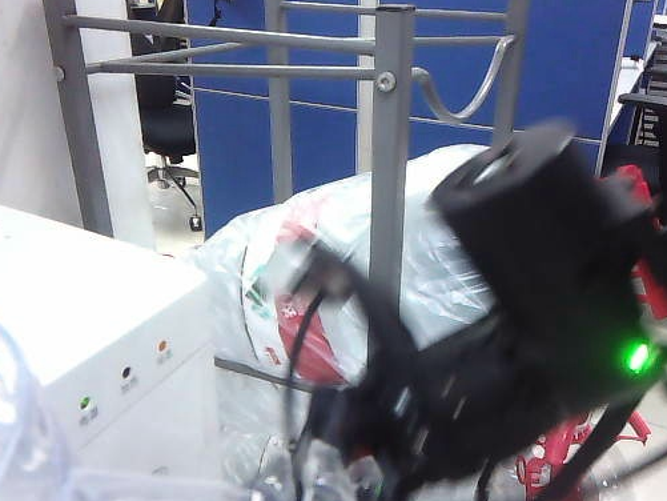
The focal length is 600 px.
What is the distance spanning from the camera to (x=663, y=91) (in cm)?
219.4

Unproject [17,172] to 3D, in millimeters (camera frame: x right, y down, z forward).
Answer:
(-280, -69, 548)

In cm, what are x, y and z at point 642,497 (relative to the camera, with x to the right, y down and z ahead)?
(68.4, 54.7, 133.9)

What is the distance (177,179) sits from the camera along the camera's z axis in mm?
2868

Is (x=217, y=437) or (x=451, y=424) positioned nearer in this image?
(x=451, y=424)

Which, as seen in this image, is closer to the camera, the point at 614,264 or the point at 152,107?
the point at 614,264

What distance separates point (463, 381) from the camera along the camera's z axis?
9.69 inches

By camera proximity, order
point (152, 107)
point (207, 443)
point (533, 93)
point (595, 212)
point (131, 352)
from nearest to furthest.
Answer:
point (595, 212) < point (131, 352) < point (207, 443) < point (533, 93) < point (152, 107)

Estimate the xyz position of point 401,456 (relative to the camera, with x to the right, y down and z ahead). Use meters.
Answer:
(0.028, 0.085, 0.252)

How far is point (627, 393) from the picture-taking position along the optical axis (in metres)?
0.225

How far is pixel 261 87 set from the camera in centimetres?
178.8

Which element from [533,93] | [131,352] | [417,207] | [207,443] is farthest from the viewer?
[533,93]

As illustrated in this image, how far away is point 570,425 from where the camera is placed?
0.238 meters

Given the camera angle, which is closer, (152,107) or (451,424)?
(451,424)

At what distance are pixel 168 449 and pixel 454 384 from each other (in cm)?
17.0

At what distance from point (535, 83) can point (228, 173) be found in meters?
1.001

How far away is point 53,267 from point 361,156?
144.4cm

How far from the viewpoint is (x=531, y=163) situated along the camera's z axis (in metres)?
0.206

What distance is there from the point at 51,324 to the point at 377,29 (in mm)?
256

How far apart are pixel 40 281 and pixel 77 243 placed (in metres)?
0.045

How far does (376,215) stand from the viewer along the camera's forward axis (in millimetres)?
437

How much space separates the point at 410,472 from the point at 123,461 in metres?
0.143

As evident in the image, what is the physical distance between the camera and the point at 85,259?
1.097 feet
